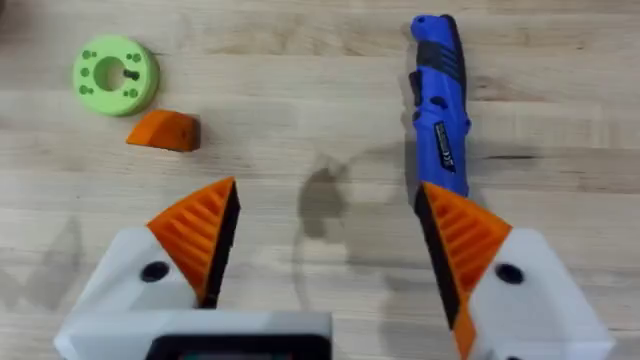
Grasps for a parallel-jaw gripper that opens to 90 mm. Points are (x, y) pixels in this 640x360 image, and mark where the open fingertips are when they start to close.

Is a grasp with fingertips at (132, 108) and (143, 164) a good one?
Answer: No

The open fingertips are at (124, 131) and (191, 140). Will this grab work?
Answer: Yes

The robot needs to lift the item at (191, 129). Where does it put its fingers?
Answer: [[151, 102], [165, 157]]

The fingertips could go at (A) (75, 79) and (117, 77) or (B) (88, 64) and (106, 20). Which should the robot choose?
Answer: A

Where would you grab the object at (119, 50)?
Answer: [[120, 78], [138, 33]]

